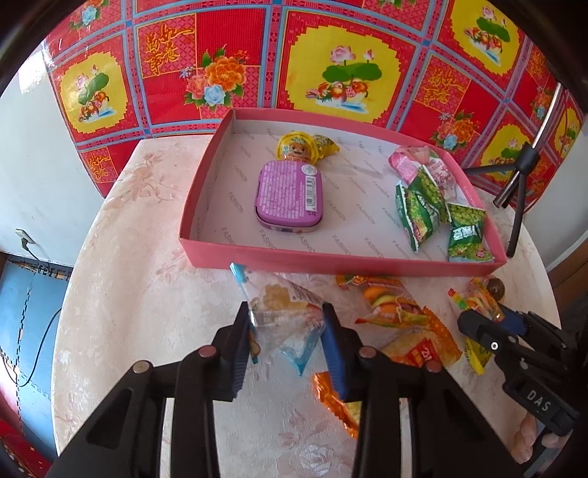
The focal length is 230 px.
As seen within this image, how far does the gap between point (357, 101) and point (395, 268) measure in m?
0.180

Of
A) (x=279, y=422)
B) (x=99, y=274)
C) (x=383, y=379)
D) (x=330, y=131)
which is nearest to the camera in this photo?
(x=383, y=379)

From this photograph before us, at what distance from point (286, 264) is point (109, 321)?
12.4cm

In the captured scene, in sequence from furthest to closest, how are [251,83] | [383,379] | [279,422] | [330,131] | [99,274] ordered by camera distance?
[330,131] → [251,83] → [99,274] → [279,422] → [383,379]

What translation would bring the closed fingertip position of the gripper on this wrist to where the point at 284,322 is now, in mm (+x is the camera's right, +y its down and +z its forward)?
(0, -1, -30)

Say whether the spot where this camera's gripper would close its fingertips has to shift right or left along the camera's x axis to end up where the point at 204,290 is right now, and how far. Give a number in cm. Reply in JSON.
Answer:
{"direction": "left", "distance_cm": 5.0}

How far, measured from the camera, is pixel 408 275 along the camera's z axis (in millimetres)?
146

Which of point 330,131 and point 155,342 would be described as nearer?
point 155,342

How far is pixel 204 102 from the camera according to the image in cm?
19.1

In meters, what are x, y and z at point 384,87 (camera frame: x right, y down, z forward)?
(0.104, -0.170, 0.172)

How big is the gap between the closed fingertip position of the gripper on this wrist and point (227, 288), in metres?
0.038

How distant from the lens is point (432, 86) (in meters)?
0.156

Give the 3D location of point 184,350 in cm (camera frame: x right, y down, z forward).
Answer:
(-5.8, 5.7, 11.2)

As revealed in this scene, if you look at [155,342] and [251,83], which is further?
[251,83]

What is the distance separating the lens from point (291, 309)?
104 millimetres

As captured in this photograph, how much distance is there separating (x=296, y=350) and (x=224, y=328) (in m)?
0.036

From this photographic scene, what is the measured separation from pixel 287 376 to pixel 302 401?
1.8cm

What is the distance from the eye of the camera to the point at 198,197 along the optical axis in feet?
0.470

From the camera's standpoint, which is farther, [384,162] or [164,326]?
[384,162]

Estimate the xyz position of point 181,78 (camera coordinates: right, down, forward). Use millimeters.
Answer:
(-106, -177, 162)

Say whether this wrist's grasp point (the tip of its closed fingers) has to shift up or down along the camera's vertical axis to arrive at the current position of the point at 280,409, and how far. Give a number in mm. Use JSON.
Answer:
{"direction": "down", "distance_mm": 52}

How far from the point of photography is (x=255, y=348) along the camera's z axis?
9.9 centimetres

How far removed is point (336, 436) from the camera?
0.308 ft

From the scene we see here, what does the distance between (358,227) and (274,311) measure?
0.104 meters

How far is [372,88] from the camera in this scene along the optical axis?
0.175 metres

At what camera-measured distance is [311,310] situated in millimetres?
107

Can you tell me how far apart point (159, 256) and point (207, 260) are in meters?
0.042
